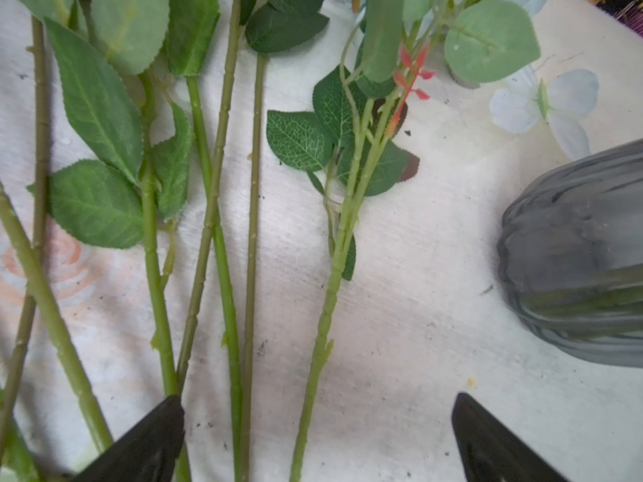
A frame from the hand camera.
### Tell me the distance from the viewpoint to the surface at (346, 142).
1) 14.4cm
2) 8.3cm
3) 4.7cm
1)

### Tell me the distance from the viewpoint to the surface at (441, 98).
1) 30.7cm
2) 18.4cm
2)

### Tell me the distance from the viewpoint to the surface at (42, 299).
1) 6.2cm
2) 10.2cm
2)

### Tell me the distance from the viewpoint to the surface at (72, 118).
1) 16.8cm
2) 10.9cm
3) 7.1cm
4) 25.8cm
2)

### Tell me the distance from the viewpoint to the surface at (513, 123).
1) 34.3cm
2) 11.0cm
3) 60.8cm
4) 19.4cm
4)

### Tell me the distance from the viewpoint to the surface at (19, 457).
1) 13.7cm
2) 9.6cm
2)

